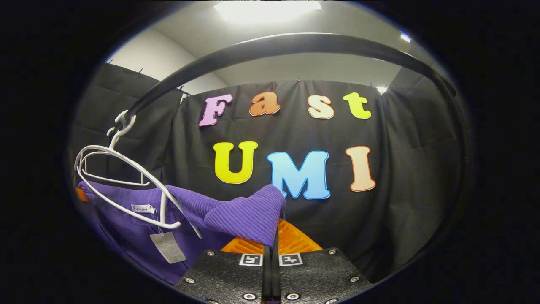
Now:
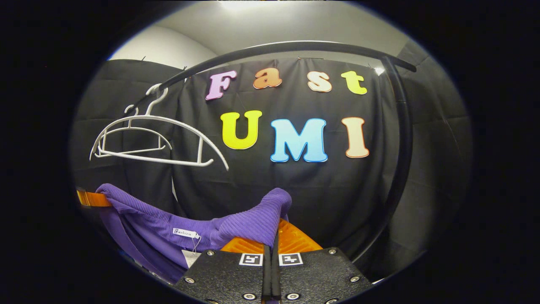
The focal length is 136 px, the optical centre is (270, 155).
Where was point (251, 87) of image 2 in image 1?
[247, 114]
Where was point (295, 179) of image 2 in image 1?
[293, 217]
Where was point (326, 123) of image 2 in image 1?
[329, 155]
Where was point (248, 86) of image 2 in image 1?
[244, 112]
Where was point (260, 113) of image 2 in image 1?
[255, 144]
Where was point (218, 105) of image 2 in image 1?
[211, 133]
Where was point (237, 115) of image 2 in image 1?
[231, 145]
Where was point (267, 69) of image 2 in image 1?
[265, 93]
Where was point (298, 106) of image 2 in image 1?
[298, 136]
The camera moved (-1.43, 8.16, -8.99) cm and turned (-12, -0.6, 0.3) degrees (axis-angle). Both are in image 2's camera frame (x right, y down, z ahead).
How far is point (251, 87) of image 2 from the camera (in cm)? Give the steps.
Match in image 1: (247, 114)
Lens distortion: too large to triangulate
Depth by eye ≈ 102.5 cm
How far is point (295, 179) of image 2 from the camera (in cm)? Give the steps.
Match in image 1: (293, 217)
Lens distortion: too large to triangulate
Depth by eye ≈ 89.4 cm
